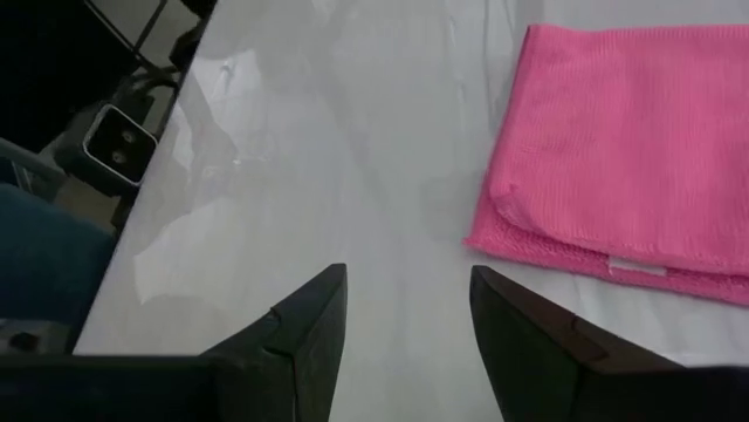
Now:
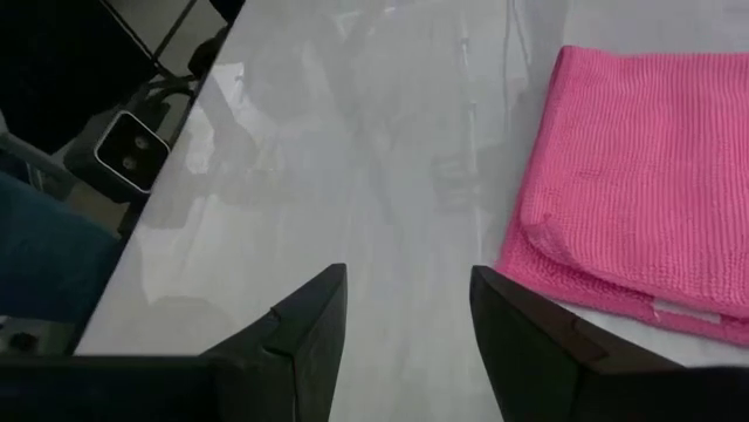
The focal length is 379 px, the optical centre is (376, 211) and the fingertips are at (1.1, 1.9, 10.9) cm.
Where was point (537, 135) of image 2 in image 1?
[507, 111]
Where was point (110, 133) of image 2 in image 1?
[98, 127]
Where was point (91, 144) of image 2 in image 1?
[80, 139]
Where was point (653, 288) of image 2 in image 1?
[608, 248]
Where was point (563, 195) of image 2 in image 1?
[529, 167]
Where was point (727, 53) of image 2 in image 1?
[681, 25]
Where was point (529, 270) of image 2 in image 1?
[498, 238]
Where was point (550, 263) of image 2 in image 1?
[517, 231]
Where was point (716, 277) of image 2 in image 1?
[663, 233]
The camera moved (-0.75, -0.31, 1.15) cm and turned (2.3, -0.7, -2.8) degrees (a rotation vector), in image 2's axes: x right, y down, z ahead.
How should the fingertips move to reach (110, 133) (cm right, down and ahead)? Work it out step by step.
Match in image 1: (98, 127)
Lens distortion: small
Without the rotation = (98, 127) rotated by (-2.3, 0.7, 2.8) degrees = (111, 130)
Shift in y = 130 − 133 = -3 px, too small to triangulate
Depth by eye ≈ 23.8 cm
Right of the camera ≈ -16.9 cm
Down from the camera ≈ -5.0 cm
Offset = (right, down, depth) − fingertips = (-16.9, -5.0, 23.8) − (1.1, 1.9, 10.9) = (-18.0, -6.9, 12.9) cm
Is that point where the fingertips would close? no
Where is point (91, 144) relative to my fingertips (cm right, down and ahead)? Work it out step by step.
Match in image 1: (80, 139)
Lens distortion: small
Without the rotation = (80, 139) rotated by (-2.3, 0.7, 2.8) degrees = (93, 141)
Shift in y = 141 − 144 = -3 px, too small to triangulate
Depth by eye ≈ 22.8 cm
Right of the camera ≈ -17.4 cm
Down from the camera ≈ -4.1 cm
Offset = (right, down, depth) − fingertips = (-17.4, -4.1, 22.8) − (1.1, 1.9, 10.9) = (-18.5, -6.0, 11.9) cm
Is that point where the fingertips would close? no
